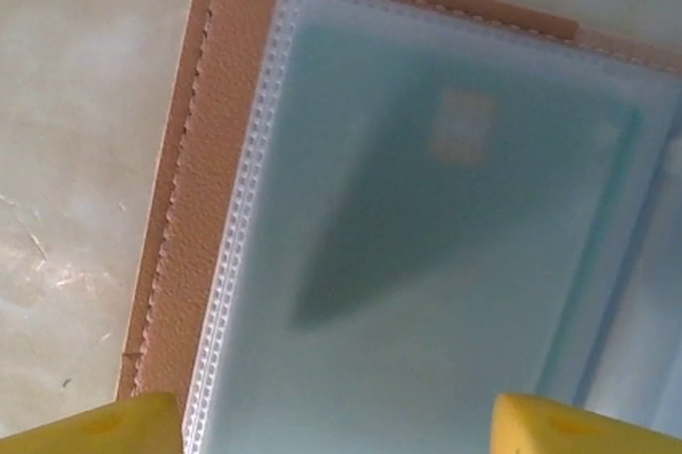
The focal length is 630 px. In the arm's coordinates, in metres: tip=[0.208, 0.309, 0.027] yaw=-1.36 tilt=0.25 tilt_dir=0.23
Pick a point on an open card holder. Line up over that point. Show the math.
Open card holder: pixel (202, 164)
Spot straight below the gripper: (337, 383)
Error right in the image ≈ -0.022 m
Error up in the image ≈ 0.036 m
Image right, in the arm's axes = (cos(yaw), sin(yaw)) = (cos(-1.36), sin(-1.36)) = (0.209, -0.978)
Image up, in the arm's axes = (-sin(yaw), cos(yaw)) = (0.978, 0.209)
Move = error right * image right + error up * image up = -0.022 * (0.209, -0.978) + 0.036 * (0.978, 0.209) = (0.031, 0.029) m
Target = tip + move = (0.208, 0.309) + (0.031, 0.029) = (0.239, 0.338) m
Distance to move = sqrt(0.031^2 + 0.029^2) = 0.042 m
Lined up before the move (within 0.02 m)? 0.042 >= 0.02, so no
